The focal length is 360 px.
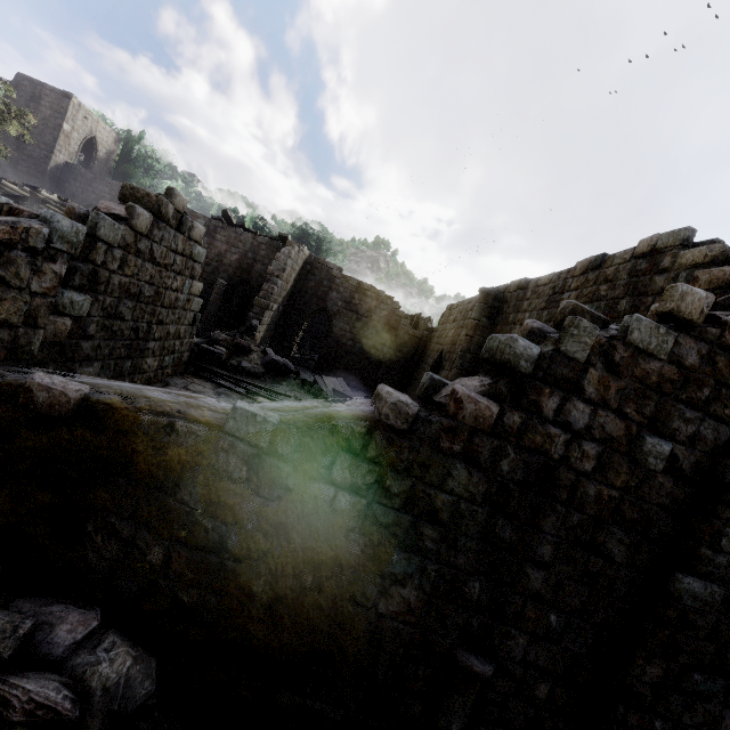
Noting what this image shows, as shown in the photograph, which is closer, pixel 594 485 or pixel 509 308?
pixel 594 485

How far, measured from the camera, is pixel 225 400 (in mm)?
10000

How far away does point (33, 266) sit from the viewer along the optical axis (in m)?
4.22

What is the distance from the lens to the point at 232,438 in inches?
164

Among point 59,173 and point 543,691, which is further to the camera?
point 59,173

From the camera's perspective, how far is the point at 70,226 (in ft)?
14.6

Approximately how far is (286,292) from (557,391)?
62.4 ft

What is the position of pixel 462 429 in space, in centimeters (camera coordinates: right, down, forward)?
(115, 76, 430)

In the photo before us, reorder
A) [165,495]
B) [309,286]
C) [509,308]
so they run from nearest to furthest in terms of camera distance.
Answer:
[165,495] → [509,308] → [309,286]

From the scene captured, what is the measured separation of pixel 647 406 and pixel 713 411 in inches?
32.1

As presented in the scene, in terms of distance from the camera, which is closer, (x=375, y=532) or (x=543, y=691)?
(x=375, y=532)

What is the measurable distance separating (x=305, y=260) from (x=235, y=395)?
14.0 metres

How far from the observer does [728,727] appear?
4.37 meters

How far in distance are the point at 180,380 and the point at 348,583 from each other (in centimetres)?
798

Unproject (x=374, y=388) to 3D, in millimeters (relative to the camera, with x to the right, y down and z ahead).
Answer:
(640, 1544, 24094)

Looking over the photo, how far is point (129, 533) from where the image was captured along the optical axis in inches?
162

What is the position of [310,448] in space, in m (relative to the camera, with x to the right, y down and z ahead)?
(-0.62, 0.96, 4.19)

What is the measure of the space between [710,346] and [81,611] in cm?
767

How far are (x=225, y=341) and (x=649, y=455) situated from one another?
14388 mm

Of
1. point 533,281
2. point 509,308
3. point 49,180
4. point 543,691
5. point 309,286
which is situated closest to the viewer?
point 543,691

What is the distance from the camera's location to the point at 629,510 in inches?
174

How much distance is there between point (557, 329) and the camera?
4.86 meters

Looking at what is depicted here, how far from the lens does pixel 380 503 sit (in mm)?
4293
